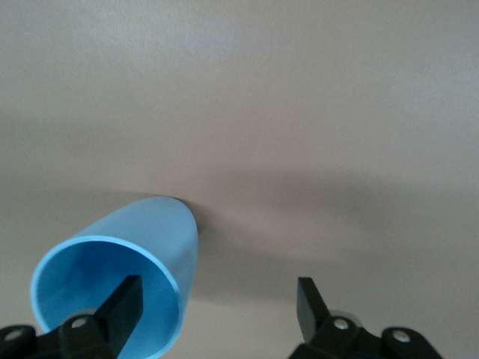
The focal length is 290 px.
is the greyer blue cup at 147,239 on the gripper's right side nope
